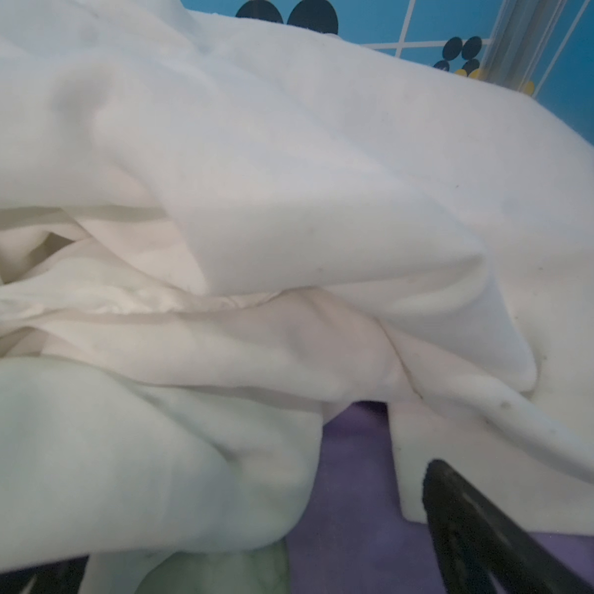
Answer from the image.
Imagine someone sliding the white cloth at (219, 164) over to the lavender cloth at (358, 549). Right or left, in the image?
right
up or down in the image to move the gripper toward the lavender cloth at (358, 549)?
down
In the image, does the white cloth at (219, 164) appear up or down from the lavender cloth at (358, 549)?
up
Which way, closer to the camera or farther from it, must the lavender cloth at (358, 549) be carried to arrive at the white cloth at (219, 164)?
closer
